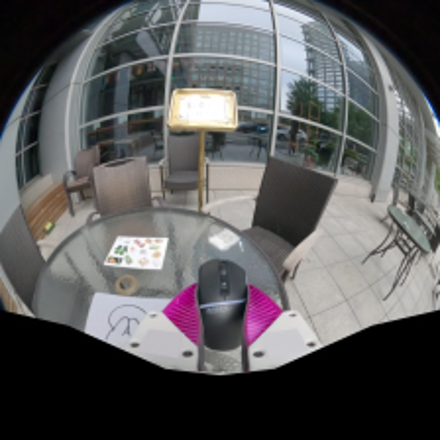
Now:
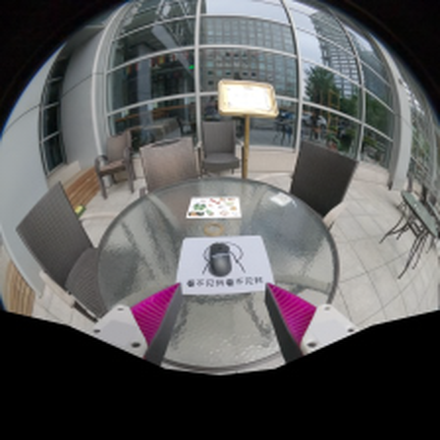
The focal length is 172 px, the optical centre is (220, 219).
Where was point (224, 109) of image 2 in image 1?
[173, 122]
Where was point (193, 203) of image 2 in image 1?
[116, 244]
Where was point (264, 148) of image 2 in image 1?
[235, 164]
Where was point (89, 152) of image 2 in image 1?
[60, 166]
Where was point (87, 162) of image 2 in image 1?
[58, 176]
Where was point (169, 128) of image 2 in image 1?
[140, 143]
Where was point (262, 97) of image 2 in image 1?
[221, 107]
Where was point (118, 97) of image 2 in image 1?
[94, 108]
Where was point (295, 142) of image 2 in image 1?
[269, 157]
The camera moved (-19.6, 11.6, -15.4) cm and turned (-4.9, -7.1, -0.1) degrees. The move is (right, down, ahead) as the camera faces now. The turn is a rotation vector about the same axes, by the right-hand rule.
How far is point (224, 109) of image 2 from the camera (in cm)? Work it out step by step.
Same point in image 1: (173, 122)
Lens distortion: too large to triangulate
Depth ≈ 101.9 cm
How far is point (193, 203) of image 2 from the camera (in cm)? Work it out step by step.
Same point in image 1: (116, 244)
Lens distortion: too large to triangulate
Depth ≈ 76.3 cm
